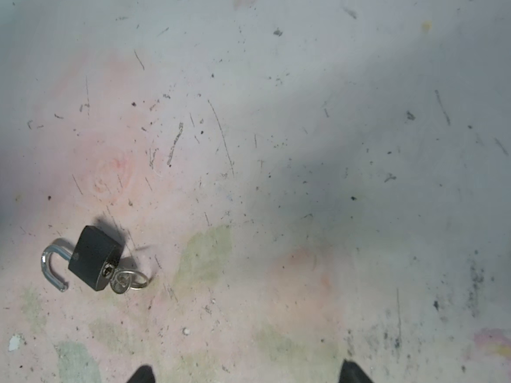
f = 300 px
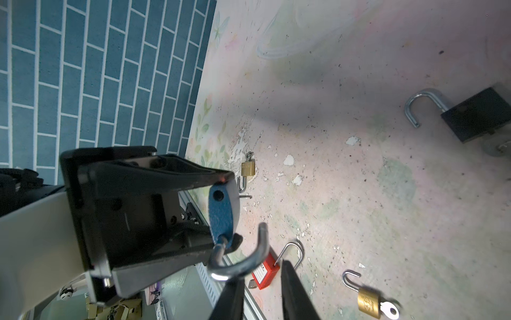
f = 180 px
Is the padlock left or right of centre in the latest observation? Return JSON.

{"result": "right"}

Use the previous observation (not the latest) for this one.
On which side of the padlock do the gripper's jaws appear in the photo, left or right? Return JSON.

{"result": "right"}

